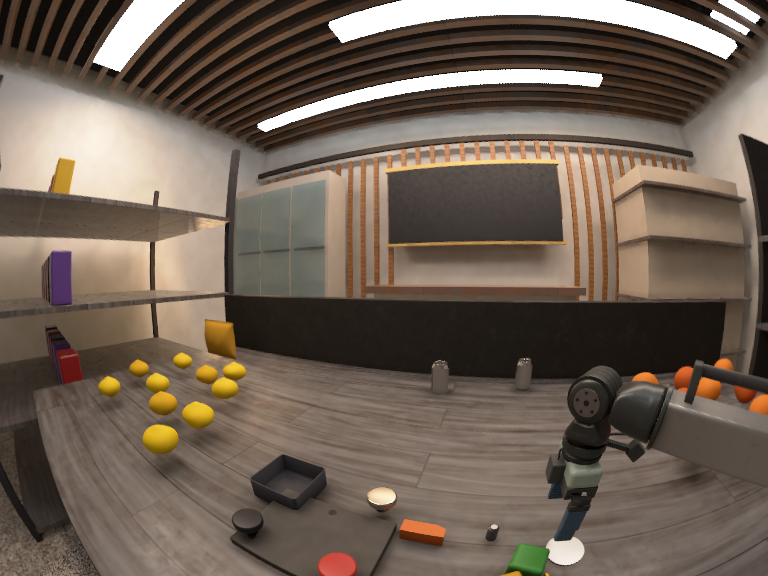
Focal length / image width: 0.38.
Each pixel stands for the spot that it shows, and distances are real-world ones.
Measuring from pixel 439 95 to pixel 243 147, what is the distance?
294.3cm

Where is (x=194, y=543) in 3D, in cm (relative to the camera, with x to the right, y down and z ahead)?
(-32.9, 44.4, 28.5)

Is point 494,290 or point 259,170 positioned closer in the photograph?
point 494,290

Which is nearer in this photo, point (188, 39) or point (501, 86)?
point (188, 39)

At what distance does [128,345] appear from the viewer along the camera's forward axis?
76.45 inches

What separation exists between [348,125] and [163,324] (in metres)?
3.44

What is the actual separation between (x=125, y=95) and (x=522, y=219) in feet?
15.12

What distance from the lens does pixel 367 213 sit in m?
3.61

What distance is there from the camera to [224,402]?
896 mm

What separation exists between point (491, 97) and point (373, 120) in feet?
5.04

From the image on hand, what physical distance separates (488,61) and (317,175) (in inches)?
87.76

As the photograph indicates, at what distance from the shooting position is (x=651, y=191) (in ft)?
5.24

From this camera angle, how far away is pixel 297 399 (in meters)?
0.99

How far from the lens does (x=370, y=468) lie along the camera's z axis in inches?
23.48

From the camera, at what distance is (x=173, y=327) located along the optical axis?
280.5 centimetres

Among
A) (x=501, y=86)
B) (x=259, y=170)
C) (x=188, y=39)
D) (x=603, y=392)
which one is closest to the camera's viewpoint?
(x=603, y=392)

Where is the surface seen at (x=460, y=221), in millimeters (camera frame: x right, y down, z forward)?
(804, -699, 2929)

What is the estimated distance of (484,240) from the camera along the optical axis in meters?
2.85

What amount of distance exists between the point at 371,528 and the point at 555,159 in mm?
3407

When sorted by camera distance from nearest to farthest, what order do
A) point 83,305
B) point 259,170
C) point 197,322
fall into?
point 83,305 → point 197,322 → point 259,170

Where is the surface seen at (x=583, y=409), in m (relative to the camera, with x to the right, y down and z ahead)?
(0.249, 0.151, 0.281)

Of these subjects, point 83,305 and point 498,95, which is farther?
point 498,95

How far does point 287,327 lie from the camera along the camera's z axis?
5.070ft
